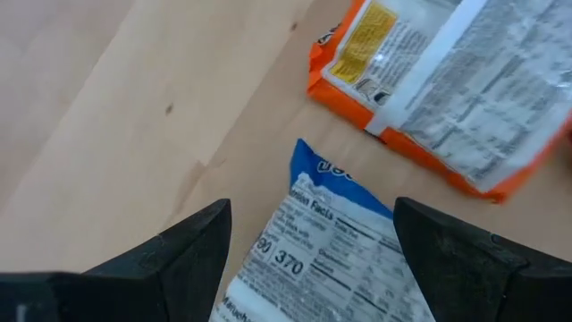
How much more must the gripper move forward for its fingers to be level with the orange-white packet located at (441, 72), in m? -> Approx. 0.030 metres
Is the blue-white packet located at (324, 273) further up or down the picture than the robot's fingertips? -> Down
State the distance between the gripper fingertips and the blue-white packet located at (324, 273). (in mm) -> Approx. 24 millimetres
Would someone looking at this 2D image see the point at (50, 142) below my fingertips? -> No
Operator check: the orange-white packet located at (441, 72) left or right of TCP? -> Right
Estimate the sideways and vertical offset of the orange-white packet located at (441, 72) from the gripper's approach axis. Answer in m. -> Right by 0.054 metres; up by 0.050 metres
